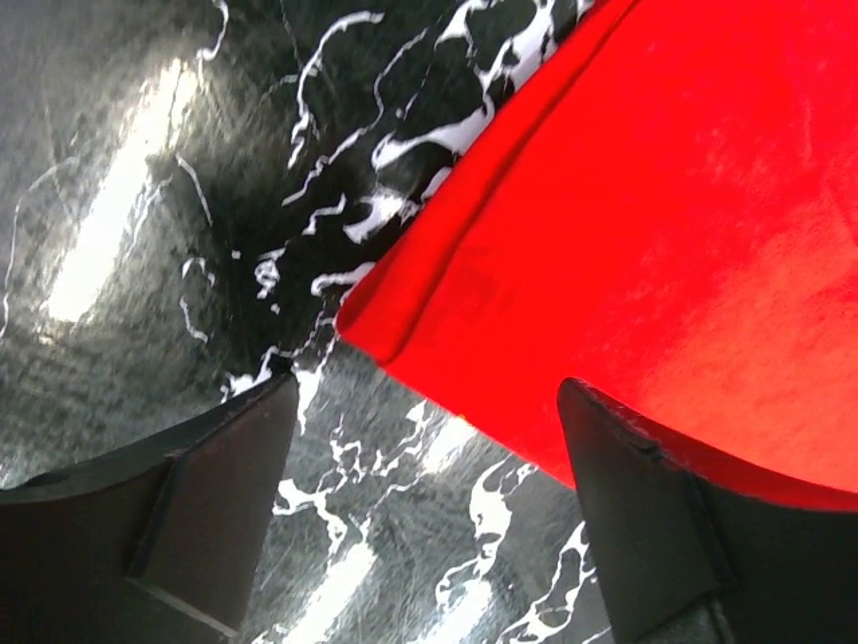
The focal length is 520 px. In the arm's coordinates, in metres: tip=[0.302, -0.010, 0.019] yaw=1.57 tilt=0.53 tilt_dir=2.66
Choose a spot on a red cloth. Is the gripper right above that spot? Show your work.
Red cloth: at (641, 235)
Where the gripper would land: (415, 376)
Gap right in the picture ≈ 0.069 m
Gap up in the picture ≈ 0.041 m
Picture right, in the arm's axes = (cos(yaw), sin(yaw)) = (cos(1.57), sin(1.57)) = (0.001, 1.000)
Picture up, in the arm's axes = (-sin(yaw), cos(yaw)) = (-1.000, 0.001)
Move = gap right × picture right + gap up × picture up = 0.069 × (0.001, 1.000) + 0.041 × (-1.000, 0.001) = (-0.041, 0.069) m
Target = tip + move = (0.302, -0.010) + (-0.041, 0.069) = (0.261, 0.059) m
Distance to move = √((-0.041)² + 0.069²) = 0.080 m
Lined up (within 0.02 m)? 0.080 ≥ 0.02, so no
